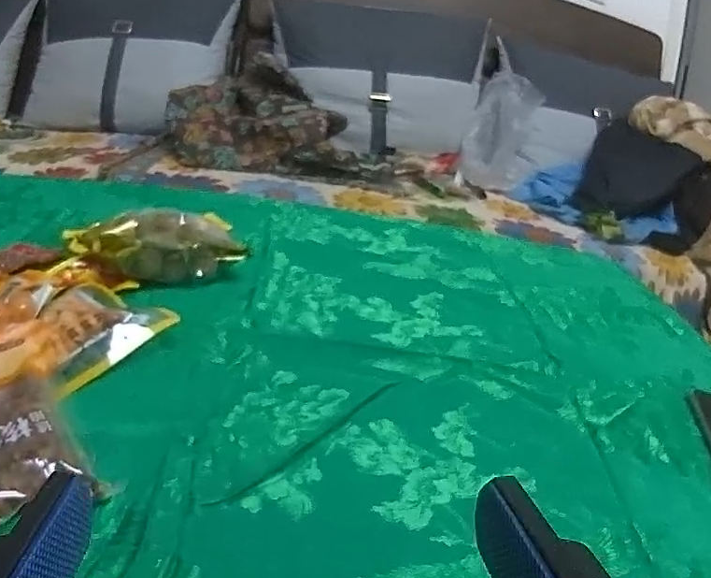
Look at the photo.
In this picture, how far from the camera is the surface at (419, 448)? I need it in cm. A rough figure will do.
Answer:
about 32 centimeters
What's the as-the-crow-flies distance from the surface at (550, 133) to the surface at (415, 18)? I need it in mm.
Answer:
about 459 millimeters
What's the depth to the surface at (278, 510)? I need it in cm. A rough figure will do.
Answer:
about 25 centimeters
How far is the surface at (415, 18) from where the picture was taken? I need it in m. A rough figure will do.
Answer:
about 1.40 meters
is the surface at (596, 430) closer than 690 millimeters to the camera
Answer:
yes
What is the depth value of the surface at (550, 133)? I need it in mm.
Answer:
about 1397 millimeters
